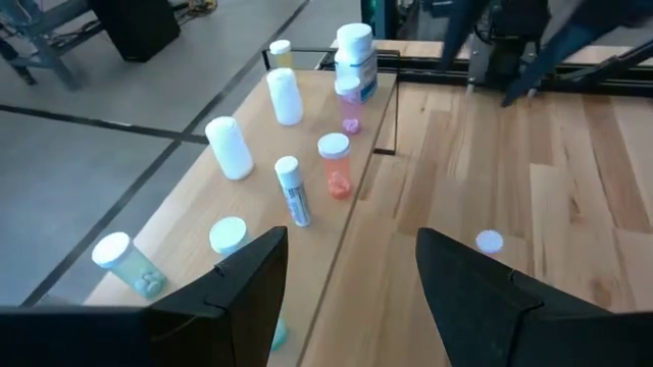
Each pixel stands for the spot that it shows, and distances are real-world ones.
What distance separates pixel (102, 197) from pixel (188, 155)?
roughly 0.51 m
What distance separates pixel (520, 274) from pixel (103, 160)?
roughly 2.44 m
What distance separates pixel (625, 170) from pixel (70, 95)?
roughly 3.42 m
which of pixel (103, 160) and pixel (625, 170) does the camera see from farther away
pixel (103, 160)
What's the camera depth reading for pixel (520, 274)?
roughly 0.07 m
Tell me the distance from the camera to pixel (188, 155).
roughly 1.96 m
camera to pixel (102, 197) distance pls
roughly 1.81 m
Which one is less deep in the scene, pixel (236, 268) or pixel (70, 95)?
pixel (236, 268)
